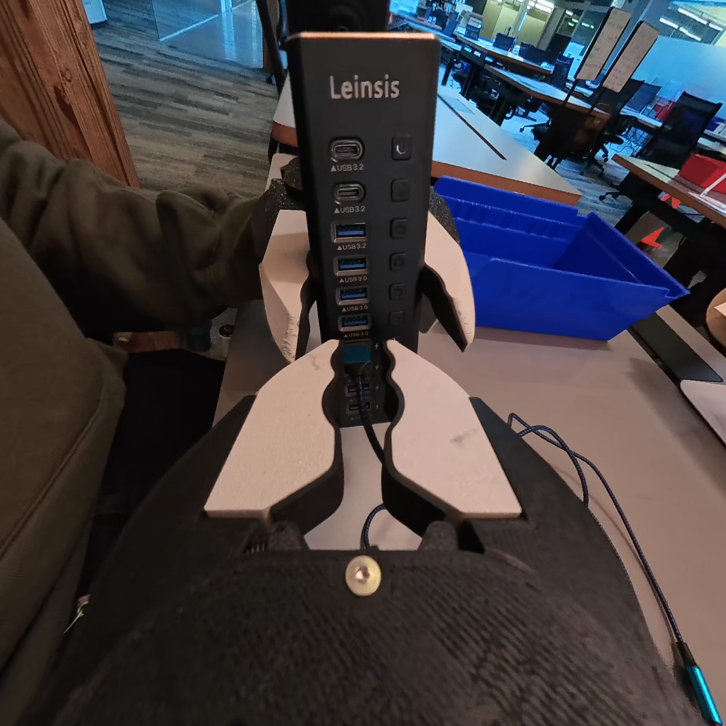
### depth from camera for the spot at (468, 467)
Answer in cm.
It's roughly 7.3 cm from the lens.

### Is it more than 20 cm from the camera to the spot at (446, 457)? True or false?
false

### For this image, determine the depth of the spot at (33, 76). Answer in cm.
Depth: 47.2 cm.

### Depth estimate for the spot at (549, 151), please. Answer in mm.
Roughly 2924 mm.

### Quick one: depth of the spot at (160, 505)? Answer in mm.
Approximately 64 mm.

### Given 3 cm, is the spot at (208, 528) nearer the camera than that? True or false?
false

